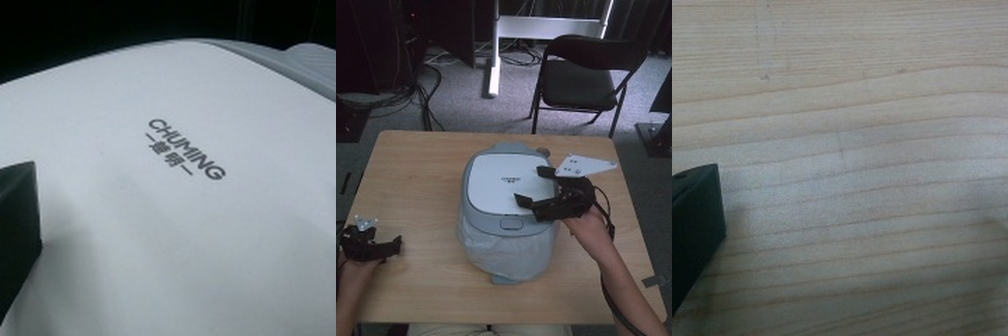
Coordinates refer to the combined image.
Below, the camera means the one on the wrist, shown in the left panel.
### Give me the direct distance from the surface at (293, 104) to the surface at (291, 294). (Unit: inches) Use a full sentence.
A straight line from the surface at (293, 104) to the surface at (291, 294) would be 3.7 inches long.

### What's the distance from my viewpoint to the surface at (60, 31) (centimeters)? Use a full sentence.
The depth of the surface at (60, 31) is 122.6 centimeters.

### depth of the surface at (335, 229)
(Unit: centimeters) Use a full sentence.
The surface at (335, 229) lies at roughly 9.9 centimeters from the camera.

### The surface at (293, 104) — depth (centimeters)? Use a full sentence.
The depth of the surface at (293, 104) is 16.1 centimeters.

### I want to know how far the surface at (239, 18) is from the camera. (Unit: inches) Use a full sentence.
Looking through the camera, the surface at (239, 18) is about 61.2 inches away.

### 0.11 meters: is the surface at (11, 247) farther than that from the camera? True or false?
false

